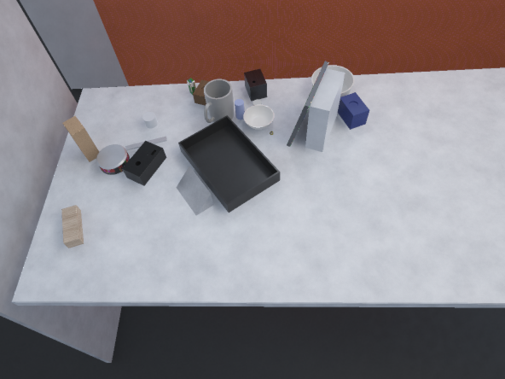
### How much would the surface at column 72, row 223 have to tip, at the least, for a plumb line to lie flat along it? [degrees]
90 degrees.

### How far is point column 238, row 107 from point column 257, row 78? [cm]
11.9 centimeters.

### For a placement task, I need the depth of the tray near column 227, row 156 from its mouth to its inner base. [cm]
3.6 centimeters.

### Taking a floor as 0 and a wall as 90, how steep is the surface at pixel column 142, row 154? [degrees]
0 degrees.

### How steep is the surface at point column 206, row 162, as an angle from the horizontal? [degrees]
0 degrees.

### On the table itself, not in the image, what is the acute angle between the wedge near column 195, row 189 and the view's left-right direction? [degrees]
55 degrees.

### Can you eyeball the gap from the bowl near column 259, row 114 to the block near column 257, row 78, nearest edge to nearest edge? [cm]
4.6 centimeters.

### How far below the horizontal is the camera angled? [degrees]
58 degrees.

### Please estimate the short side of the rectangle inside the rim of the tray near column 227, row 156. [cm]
15.2 centimeters.

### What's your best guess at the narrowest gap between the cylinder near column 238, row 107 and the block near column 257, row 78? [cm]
5.3 centimeters.

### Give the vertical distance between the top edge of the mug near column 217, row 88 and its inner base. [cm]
10.1 centimeters.

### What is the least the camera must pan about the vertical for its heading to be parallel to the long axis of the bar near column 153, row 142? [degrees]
79 degrees.

